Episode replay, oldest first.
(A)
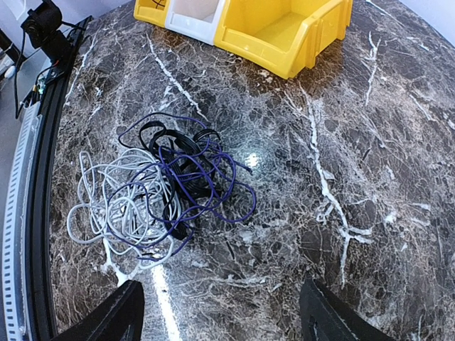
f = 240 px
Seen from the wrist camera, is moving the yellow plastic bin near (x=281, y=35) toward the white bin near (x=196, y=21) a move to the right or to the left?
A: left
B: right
A
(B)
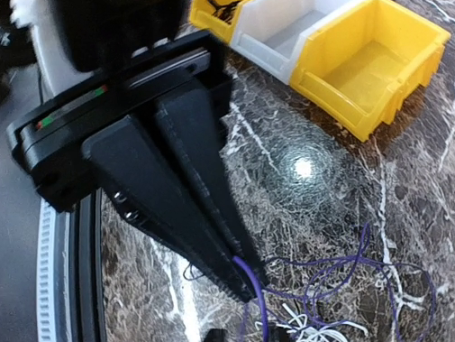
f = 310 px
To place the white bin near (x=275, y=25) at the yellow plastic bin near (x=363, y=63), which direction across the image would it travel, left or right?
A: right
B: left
A
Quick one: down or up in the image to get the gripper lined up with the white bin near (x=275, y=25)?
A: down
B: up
B
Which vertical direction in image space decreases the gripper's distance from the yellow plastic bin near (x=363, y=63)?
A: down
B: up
B
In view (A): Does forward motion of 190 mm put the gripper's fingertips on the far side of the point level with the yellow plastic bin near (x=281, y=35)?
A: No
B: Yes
A
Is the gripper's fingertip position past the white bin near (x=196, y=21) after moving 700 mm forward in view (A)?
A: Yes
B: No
A
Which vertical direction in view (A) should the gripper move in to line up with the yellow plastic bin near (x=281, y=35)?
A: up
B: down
A
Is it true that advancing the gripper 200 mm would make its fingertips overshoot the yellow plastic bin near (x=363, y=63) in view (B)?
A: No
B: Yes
A
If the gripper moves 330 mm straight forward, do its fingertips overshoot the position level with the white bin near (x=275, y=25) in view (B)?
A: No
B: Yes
A
